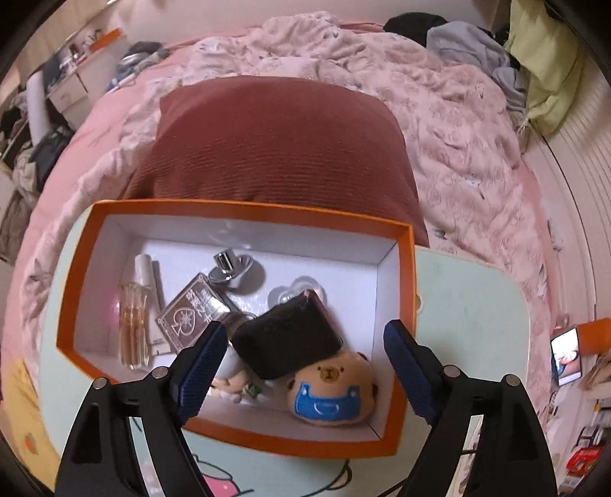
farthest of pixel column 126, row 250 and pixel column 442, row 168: pixel column 442, row 168
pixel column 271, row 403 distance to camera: 15 cm
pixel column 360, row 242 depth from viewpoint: 15 cm
